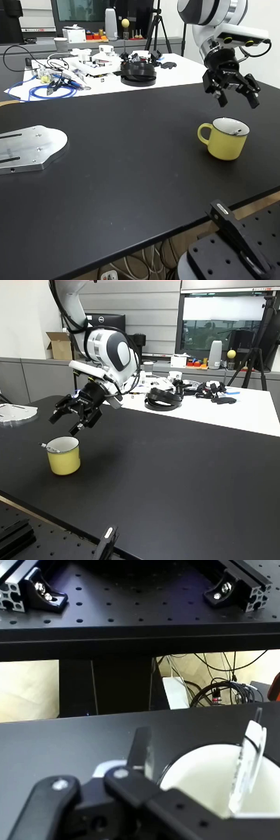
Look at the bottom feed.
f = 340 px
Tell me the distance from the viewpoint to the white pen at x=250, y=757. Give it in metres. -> 0.197 m
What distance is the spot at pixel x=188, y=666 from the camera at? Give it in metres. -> 1.511 m
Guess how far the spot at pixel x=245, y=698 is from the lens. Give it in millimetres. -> 1259 mm
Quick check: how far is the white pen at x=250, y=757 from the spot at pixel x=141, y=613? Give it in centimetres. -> 21.2 cm
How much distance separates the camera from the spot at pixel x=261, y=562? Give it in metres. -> 0.455 m
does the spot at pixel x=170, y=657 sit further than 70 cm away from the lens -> yes
